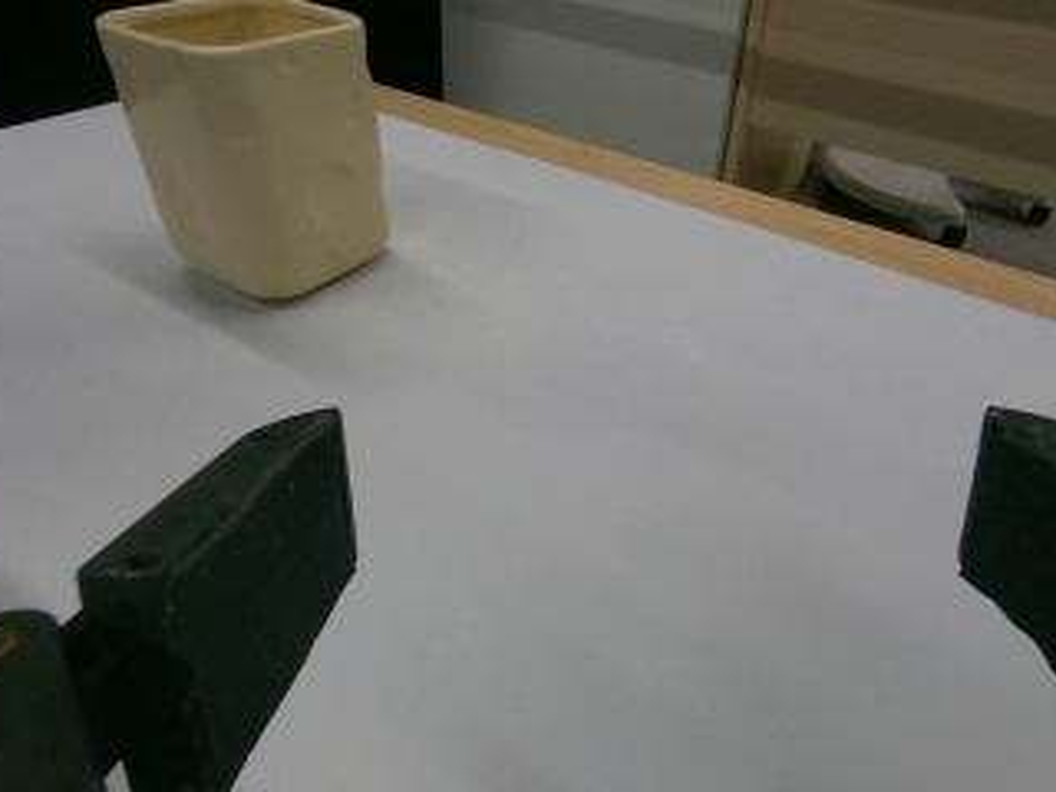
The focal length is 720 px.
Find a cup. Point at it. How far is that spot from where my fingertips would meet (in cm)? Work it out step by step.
Where the fingertips would meet: pixel (652, 437), depth ≈ 11.2 cm
Cup: pixel (245, 84), depth ≈ 26.3 cm
Forward = object depth − fingertip depth = 26.3 − 11.2 = 15.1 cm
Right of the fingertips ≈ -13.8 cm
Down from the fingertips ≈ -12.1 cm
Distance = √(forward² + right² + down²) = √(15.1² + (-13.8)² + (-12.1)²) = 23.8 cm
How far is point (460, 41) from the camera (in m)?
1.681
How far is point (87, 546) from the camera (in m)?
0.218
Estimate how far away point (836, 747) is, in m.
0.183
